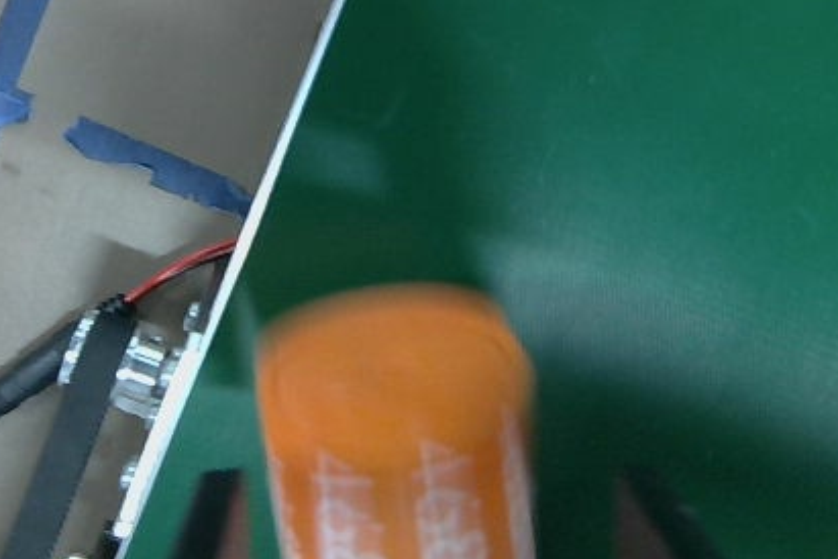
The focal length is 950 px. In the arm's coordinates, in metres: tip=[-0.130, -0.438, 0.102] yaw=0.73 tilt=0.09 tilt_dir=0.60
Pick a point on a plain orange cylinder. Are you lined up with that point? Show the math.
Plain orange cylinder: pixel (394, 388)
Where the gripper would land: (425, 515)
Offset right in the image: about -0.003 m
Offset up in the image: about 0.018 m
Image right, in the arm's axes = (cos(yaw), sin(yaw)) = (cos(0.73), sin(0.73)) = (0.745, 0.667)
Image up, in the arm's axes = (-sin(yaw), cos(yaw)) = (-0.667, 0.745)
Move = offset right * image right + offset up * image up = -0.003 * (0.745, 0.667) + 0.018 * (-0.667, 0.745) = (-0.014, 0.011) m
New position = tip + move = (-0.130, -0.438) + (-0.014, 0.011) = (-0.144, -0.427) m
Distance to move = sqrt((-0.014)^2 + 0.011^2) = 0.018 m
Lined up (within 0.02 m)? 0.018 < 0.02, so yes
